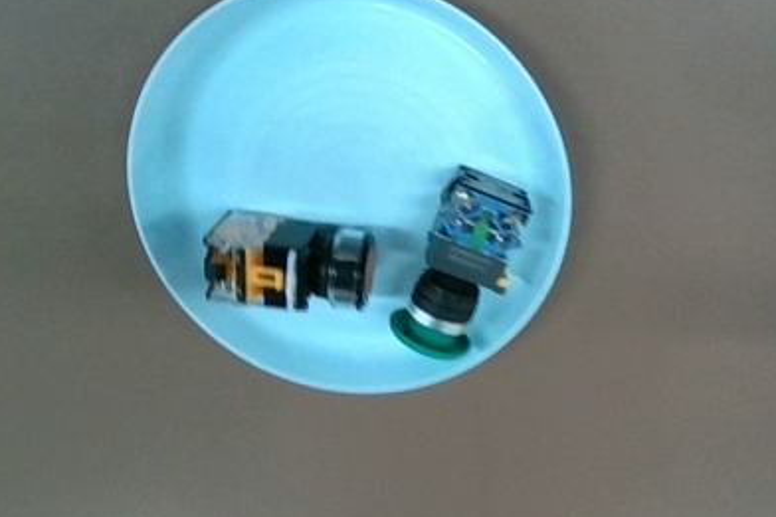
If the blue-and-green switch at pixel (x=466, y=258) were turned to face the orange switch at pixel (x=286, y=266), would it be facing to the right or left in the photo?
Answer:
left
If someone behind the camera can't find the orange switch at pixel (x=286, y=266), should I say check to the left or right of the blue-and-green switch at pixel (x=466, y=258)?
Answer:
left
